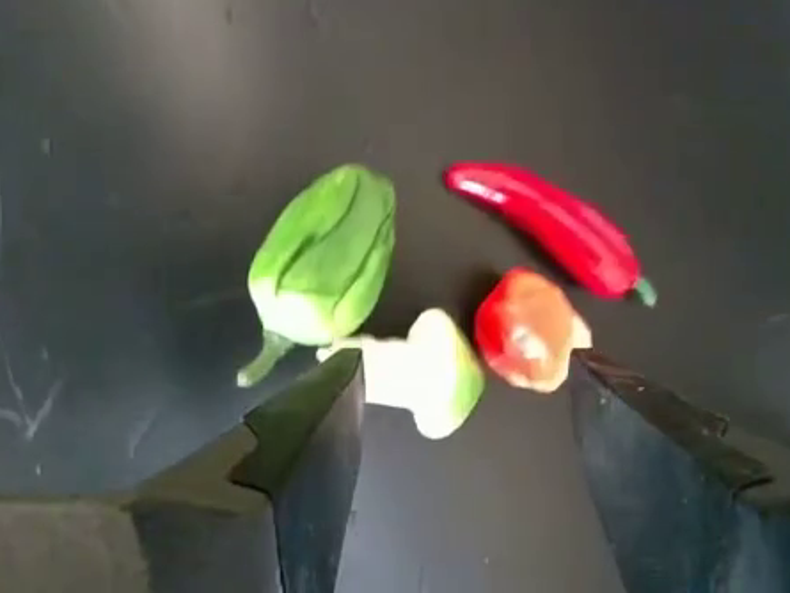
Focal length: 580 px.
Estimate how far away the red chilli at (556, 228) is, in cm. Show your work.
Physical span ≈ 1.3 cm
Opposite edges: (544, 246), (578, 198)
Apparent span = √((578 − 544)² + (246 − 198)²) = 59 px
Distance from the camera = focal length × physical span / apparent span = 580 × 1.3 / 59 = 12.8 cm
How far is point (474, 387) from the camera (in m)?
0.12
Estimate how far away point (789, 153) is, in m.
0.16
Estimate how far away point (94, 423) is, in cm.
12.2
